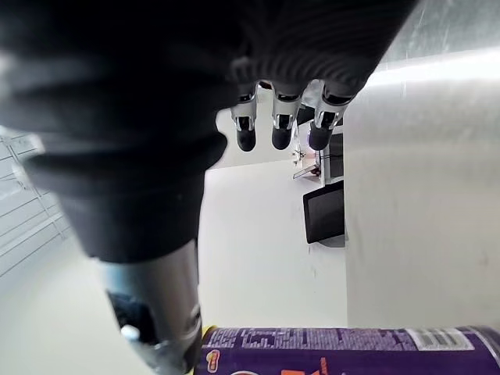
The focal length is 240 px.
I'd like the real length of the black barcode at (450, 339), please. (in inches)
1.3 in.
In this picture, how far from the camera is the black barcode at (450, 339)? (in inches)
5.7 in.
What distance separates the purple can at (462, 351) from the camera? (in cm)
13.5 cm.
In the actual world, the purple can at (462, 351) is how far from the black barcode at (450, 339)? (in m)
0.010 m.
